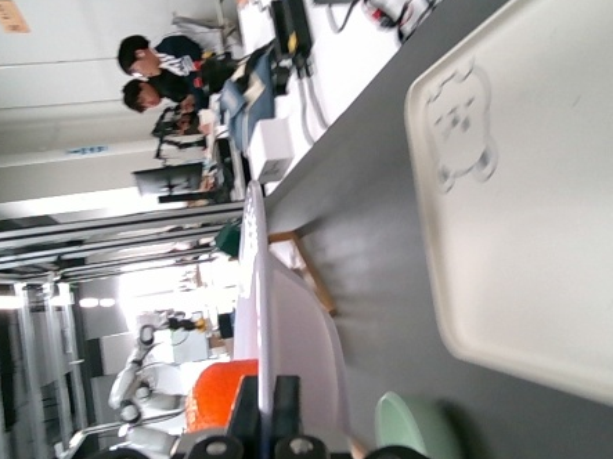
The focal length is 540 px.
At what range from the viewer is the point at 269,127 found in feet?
3.78

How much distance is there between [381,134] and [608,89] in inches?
13.74

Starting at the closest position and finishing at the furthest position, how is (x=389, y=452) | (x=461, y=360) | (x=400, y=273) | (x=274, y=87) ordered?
(x=389, y=452) < (x=461, y=360) < (x=400, y=273) < (x=274, y=87)

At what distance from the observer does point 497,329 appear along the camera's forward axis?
1.470ft

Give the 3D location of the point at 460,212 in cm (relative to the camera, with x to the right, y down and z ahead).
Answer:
(13.8, -1.6, 48.4)

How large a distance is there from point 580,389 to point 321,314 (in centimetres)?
26.8

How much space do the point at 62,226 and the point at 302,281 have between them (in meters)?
1.34

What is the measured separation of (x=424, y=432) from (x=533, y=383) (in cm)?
15.1

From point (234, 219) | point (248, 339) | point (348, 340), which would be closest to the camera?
point (248, 339)

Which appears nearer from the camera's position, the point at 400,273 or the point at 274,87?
the point at 400,273

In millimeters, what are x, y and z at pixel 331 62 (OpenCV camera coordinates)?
(38, -258, 827)

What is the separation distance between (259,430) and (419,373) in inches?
20.40

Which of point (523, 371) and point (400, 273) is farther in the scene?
point (400, 273)

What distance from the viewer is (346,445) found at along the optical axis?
130 mm

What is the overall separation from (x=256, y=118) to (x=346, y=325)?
59.3cm

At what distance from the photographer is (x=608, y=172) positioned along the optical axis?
0.32m

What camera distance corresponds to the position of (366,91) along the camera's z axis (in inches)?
26.47

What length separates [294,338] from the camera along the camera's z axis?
169 mm

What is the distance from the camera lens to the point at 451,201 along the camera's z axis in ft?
1.62

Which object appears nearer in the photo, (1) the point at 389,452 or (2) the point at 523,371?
(1) the point at 389,452

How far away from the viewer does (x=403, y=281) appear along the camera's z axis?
633 mm

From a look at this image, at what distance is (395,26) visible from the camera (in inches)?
21.97

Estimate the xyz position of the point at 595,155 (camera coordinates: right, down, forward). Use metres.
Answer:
(0.173, -0.044, 0.322)
